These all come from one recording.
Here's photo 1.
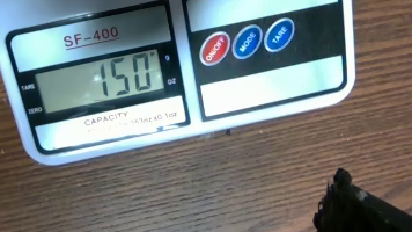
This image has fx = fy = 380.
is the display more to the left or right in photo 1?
Left
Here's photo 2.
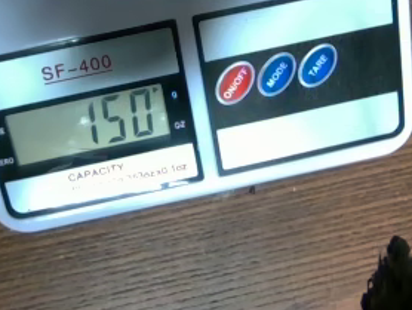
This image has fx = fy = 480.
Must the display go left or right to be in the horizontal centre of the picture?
Right
